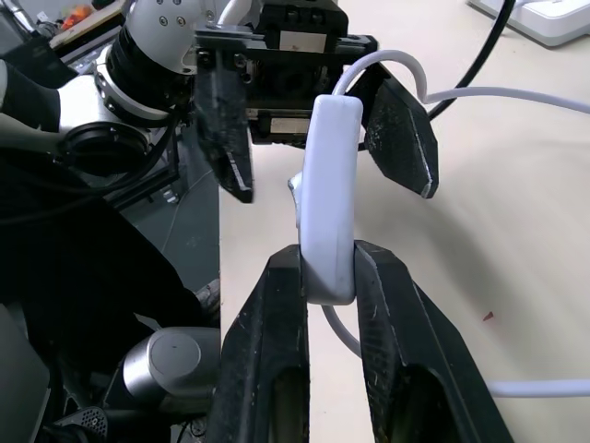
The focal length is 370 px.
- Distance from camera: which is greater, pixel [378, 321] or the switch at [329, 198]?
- The switch at [329, 198].
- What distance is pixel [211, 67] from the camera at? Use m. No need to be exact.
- Approx. 0.14 meters.
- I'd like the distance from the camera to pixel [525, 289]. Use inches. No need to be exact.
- Approx. 7 inches.
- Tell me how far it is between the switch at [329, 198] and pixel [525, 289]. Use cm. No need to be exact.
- Approx. 15 centimeters.
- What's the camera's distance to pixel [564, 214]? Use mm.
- Approx. 209 millimeters.
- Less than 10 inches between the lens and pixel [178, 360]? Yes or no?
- No.
